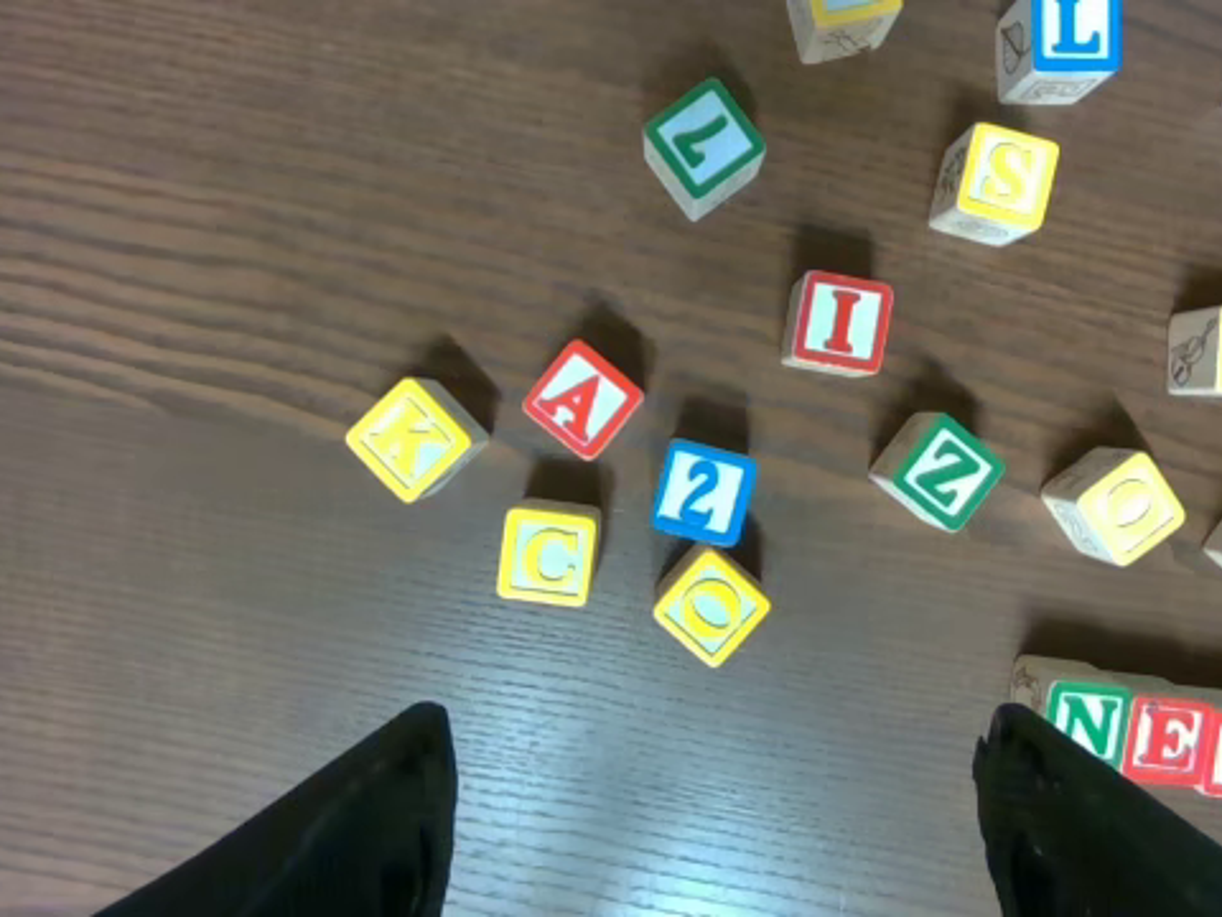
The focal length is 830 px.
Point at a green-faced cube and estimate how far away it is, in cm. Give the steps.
Pixel: (701, 141)
Opposite edges: (662, 179), (746, 117)
Size in the image = √((746 - 662)² + (179 - 117)²) = 104 px
Real size ≈ 3.3 cm
Depth = focal length × real size / size in the image = 830 × 3.3 / 104 = 26.3 cm
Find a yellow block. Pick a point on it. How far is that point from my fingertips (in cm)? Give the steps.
Where the fingertips would meet: pixel (702, 752), depth ≈ 9.5 cm
Yellow block: pixel (714, 607), depth ≈ 27.6 cm
Ahead = object depth - fingertip depth = 27.6 - 9.5 = 18.1 cm
Right of the fingertips ≈ 0.2 cm
Down from the fingertips ≈ 1.5 cm
Straight-line distance = √(ahead² + right² + down²) = √(18.1² + 0.2² + 1.5²) = 18.2 cm
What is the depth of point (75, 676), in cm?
29.4
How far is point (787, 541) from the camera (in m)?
0.307
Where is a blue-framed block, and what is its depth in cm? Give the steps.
Pixel: (691, 526)
Opposite edges: (693, 538), (715, 449)
Size in the image = √((715 - 693)² + (538 - 449)²) = 92 px
Real size ≈ 3.0 cm
Depth = focal length × real size / size in the image = 830 × 3.0 / 92 = 27.1 cm
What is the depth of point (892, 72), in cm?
29.9
